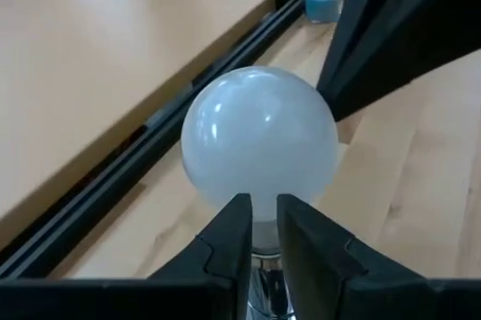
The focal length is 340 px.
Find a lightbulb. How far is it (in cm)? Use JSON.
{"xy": [260, 129], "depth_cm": 11.7}
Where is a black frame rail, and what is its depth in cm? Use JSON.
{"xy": [36, 251], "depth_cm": 24.1}
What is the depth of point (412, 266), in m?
0.213
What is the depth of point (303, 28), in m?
0.476
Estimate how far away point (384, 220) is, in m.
0.239
